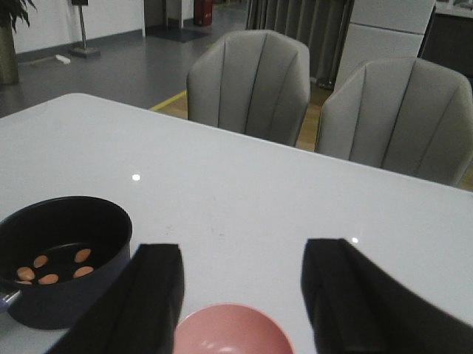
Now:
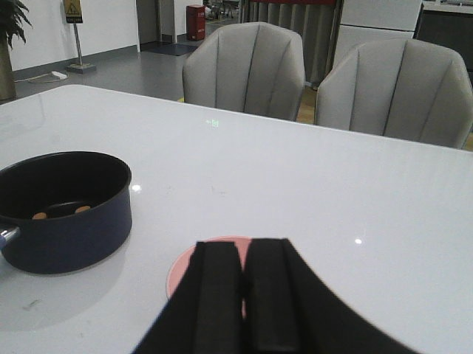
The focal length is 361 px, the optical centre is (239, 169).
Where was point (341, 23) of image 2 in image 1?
[351, 22]
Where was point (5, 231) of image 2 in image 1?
[7, 296]
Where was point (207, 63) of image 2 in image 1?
[212, 72]
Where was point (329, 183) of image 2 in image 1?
[326, 226]
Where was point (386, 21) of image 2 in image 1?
[398, 23]
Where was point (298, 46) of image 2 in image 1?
[304, 59]
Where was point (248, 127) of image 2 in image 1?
[250, 151]
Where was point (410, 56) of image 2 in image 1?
[417, 77]
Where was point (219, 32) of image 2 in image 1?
[225, 39]
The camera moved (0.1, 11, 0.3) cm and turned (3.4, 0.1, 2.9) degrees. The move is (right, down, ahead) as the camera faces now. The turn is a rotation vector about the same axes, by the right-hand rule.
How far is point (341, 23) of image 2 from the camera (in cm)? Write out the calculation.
Match in image 1: (351, 22)
Lens distortion: small
Without the rotation = (351, 22) rotated by (-3.4, -0.1, -2.9) degrees = (341, 41)
Shift in y = 41 - 23 = 18 px
Pixels from centre = 41 - 169 = -128 px
Depth = (focal length × move down - pixels from centre × move ahead) / shift = (361 × 11 - (-128) × 0.3) / 18 = (3971 - (-38.4)) / 18 = 4009.4 / 18 = 222.7 cm
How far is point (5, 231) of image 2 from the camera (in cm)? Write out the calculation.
Match in image 1: (7, 296)
Lens distortion: small
Without the rotation = (7, 296) rotated by (-3.4, -0.1, -2.9) degrees = (8, 333)
Shift in y = 333 - 231 = 102 px
Pixels from centre = 333 - 169 = 164 px
Depth = (focal length × move down - pixels from centre × move ahead) / shift = (361 × 11 - 164 × 0.3) / 102 = (3971 - 49.2) / 102 = 3921.8 / 102 = 38.4 cm
